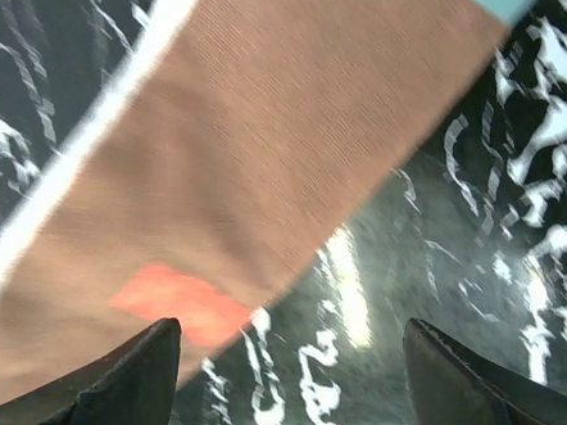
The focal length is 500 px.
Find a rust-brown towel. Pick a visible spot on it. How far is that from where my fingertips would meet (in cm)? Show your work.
Where the fingertips would meet: at (290, 329), depth ~ 14.9 cm
Rust-brown towel: at (286, 75), depth ~ 22.5 cm
Ahead = object depth - fingertip depth = 22.5 - 14.9 = 7.6 cm
Right of the fingertips ~ -0.3 cm
Down from the fingertips ~ -10.4 cm
Total distance = sqrt(ahead**2 + right**2 + down**2) = sqrt(7.6**2 + (-0.3)**2 + (-10.4)**2) = 12.9 cm
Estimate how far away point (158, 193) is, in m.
0.238
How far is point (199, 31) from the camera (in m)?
0.234
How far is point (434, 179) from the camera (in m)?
0.218
